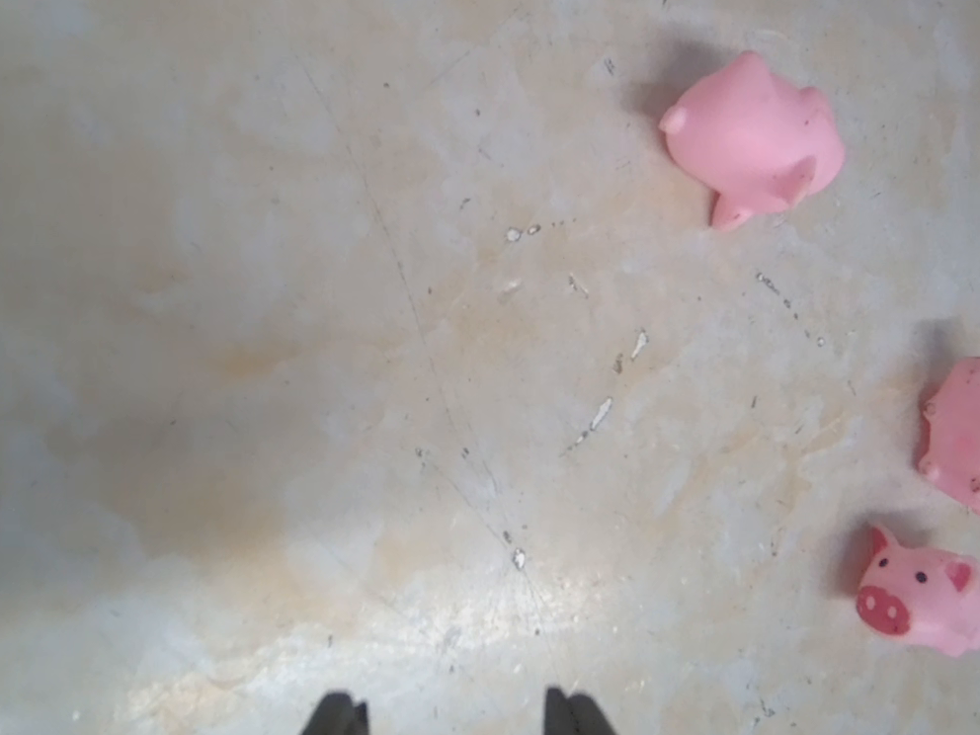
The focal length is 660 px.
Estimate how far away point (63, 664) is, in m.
0.135
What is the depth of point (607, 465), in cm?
18.1
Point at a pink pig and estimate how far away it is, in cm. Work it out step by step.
Position in the image: (747, 130)
Edges: (717, 72), (794, 205)
Apparent size = √((794 − 717)² + (205 − 72)²) = 154 px
Physical size ≈ 3.7 cm
Distance from the camera = focal length × physical size ÷ apparent size = 660 × 3.7 ÷ 154 = 15.9 cm
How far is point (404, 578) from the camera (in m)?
0.161
